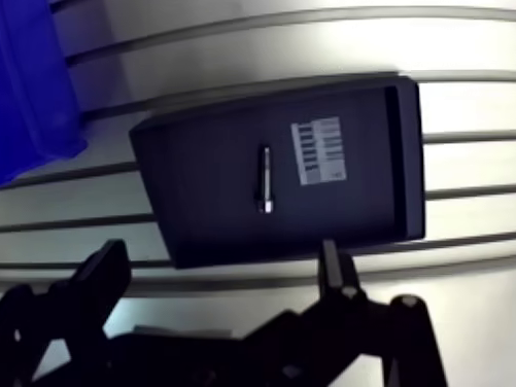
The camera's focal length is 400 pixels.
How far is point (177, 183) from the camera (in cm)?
31.3
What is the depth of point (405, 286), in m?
0.350
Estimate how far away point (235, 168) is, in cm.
30.6
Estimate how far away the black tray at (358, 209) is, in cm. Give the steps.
Actual size: about 20.7 cm
Opposite edges: (149, 197), (421, 154)
Size in the image = sqrt((421 - 149)^2 + (197 - 154)^2) = 275 px
Distance = focal length * actual size / size in the image = 400 * 20.7 / 275 = 30.1 cm
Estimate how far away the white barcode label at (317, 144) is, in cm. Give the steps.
Actual size: about 4.9 cm
Opposite edges: (314, 121), (324, 182)
Size in the image = sqrt((324 - 314)^2 + (182 - 121)^2) = 62 px
Distance = focal length * actual size / size in the image = 400 * 4.9 / 62 = 31.6 cm
